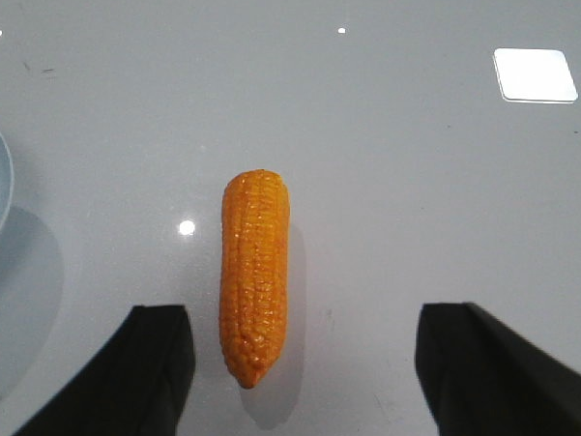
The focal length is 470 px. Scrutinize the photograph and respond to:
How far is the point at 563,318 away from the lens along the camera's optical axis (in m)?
0.301

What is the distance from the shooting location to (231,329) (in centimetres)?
26.2

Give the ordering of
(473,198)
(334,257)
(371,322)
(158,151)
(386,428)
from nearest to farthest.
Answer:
(386,428), (371,322), (334,257), (473,198), (158,151)

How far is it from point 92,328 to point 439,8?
0.424 metres

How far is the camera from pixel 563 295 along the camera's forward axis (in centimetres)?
31.0

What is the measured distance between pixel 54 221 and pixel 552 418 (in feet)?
1.121

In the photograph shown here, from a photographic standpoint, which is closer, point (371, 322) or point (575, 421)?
point (575, 421)

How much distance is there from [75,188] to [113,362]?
300 mm

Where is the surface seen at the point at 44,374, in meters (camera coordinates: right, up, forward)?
(-0.145, -0.093, 0.286)

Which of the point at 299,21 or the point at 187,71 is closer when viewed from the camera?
the point at 187,71

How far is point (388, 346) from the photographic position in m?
0.293

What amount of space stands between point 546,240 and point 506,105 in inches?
5.09

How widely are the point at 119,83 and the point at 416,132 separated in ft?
0.847

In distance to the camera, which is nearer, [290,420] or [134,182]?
[290,420]

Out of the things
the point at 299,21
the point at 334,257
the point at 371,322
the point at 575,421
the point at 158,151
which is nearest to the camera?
the point at 575,421

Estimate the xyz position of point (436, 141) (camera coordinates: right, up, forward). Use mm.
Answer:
(116, 61, 380)

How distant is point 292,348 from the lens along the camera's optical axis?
293 mm

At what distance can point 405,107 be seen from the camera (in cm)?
40.0

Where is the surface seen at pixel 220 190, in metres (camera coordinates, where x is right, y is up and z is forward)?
(-0.052, 0.020, 0.356)

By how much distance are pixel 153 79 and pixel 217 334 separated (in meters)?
0.242

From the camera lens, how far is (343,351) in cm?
29.2

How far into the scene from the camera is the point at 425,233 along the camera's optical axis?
0.335 metres

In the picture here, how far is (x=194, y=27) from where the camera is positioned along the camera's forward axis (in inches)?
18.09
